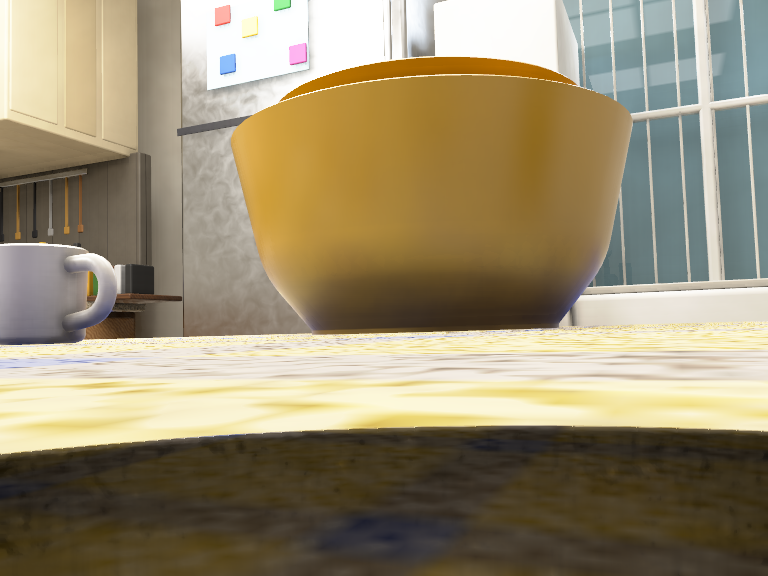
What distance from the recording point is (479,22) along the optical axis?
2.16 meters

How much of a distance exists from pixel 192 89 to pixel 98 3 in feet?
2.81

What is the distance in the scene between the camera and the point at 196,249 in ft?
8.24

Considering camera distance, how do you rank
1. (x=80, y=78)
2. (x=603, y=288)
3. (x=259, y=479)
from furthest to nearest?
(x=80, y=78) → (x=603, y=288) → (x=259, y=479)

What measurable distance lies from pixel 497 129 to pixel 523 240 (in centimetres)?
8.4

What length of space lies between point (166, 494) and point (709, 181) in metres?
2.51

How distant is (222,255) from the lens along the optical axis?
246.3cm

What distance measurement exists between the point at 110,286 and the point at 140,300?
2570mm

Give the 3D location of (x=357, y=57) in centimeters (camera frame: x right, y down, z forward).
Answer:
(-9.1, -78.8, 227.6)

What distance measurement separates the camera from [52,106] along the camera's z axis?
107.05 inches

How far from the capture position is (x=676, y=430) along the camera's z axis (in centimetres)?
38.4

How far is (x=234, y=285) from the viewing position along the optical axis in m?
2.44

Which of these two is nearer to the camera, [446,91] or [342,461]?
[342,461]

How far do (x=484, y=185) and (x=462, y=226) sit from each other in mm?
33

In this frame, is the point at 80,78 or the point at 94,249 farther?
the point at 94,249

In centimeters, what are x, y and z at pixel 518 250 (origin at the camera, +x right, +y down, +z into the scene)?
(10.1, -2.8, 50.1)

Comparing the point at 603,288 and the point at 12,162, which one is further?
the point at 12,162

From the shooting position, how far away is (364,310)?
21.04 inches

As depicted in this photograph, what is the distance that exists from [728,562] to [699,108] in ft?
8.45

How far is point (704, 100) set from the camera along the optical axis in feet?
7.89

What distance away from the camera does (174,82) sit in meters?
3.56

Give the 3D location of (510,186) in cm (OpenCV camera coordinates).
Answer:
(9.3, -7.4, 48.7)

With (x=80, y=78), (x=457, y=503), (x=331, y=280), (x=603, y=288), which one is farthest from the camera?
(x=80, y=78)
